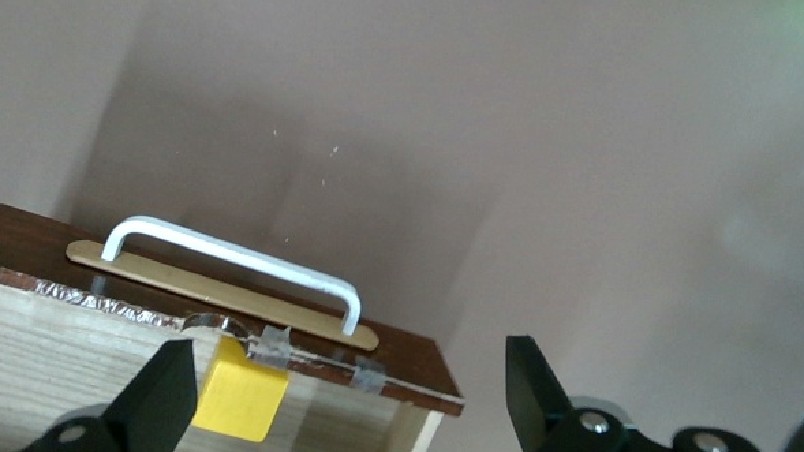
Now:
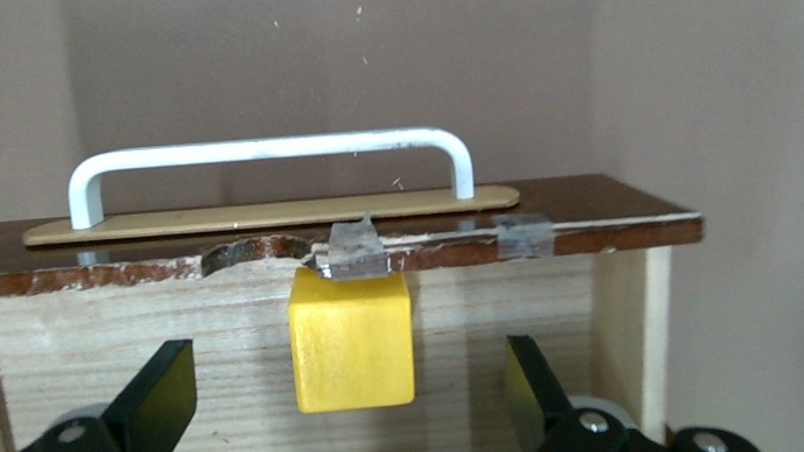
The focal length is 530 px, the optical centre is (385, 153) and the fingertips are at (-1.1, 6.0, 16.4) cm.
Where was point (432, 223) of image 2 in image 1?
[322, 345]
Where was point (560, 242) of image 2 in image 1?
[385, 389]
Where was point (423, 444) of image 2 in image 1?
out of view
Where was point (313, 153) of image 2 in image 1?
[272, 274]
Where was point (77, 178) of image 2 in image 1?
[118, 228]
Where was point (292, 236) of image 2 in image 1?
[239, 323]
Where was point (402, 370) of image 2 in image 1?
[263, 421]
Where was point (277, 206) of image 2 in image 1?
[234, 291]
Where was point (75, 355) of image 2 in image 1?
[43, 323]
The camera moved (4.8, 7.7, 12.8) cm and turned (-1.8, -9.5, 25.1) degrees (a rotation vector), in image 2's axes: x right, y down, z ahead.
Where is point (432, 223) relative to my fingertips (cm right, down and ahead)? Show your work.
Same point in image 1: (322, 345)
Lens distortion: small
With the camera's turn undone = (322, 345) rotated by (1.8, 9.5, -25.1) degrees = (491, 318)
Disparity in y = 318 - 223 = 95 px
Pixels from centre = 318 - 153 = 165 px
Depth = (focal length * move down - pixels from centre * move ahead) / disparity = (530 * 7.7 - 165 * 12.8) / 95 = (4081 - 2112) / 95 = 1969 / 95 = 20.7 cm
Right of the camera = (x - centre x) * depth / focal length = (432 - 385) * 20.7 / 530 = 1.8 cm
Down from the camera = (y - centre y) * depth / focal length = (223 - 153) * 20.7 / 530 = 2.7 cm
From the fingertips = (right, down, depth) - fingertips = (1.8, 2.7, 20.7) - (-1.1, 6.0, 16.4) = (2.9, -3.3, 4.3) cm
Is that point where the fingertips would close? no
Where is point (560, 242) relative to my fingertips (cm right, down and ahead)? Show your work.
Same point in image 1: (385, 389)
Lens distortion: small
With the camera's turn undone = (385, 389) rotated by (1.8, 9.5, -25.1) degrees = (569, 335)
Disparity in y = 335 - 242 = 93 px
Pixels from centre = 335 - 153 = 182 px
Depth = (focal length * move down - pixels from centre * move ahead) / disparity = (530 * 7.7 - 182 * 12.8) / 93 = (4081 - 2329.6) / 93 = 1751.4 / 93 = 18.8 cm
Right of the camera = (x - centre x) * depth / focal length = (560 - 385) * 18.8 / 530 = 6.2 cm
Down from the camera = (y - centre y) * depth / focal length = (242 - 153) * 18.8 / 530 = 3.2 cm
From the fingertips = (right, down, depth) - fingertips = (6.2, 3.2, 18.8) - (-1.1, 6.0, 16.4) = (7.3, -2.8, 2.4) cm
Is that point where the fingertips would close? no
